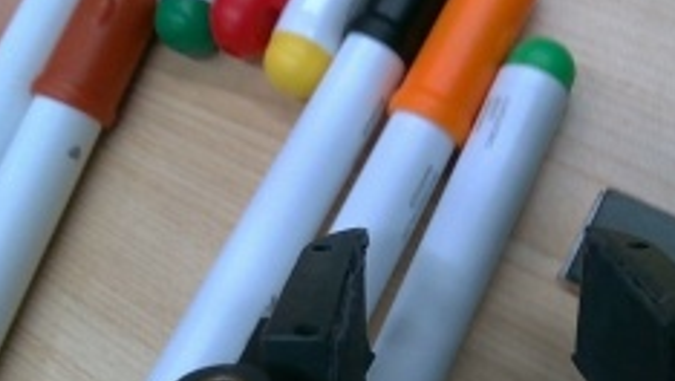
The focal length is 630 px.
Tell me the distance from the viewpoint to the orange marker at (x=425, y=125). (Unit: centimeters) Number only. 12.3
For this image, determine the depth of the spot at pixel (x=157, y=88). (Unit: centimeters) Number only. 15.9
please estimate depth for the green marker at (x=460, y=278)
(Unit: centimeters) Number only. 11.6
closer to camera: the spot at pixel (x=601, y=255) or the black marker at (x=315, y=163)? spot at pixel (x=601, y=255)
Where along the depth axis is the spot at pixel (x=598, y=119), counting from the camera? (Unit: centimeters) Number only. 12.9
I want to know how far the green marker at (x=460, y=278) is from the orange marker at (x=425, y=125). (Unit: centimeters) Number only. 3.1
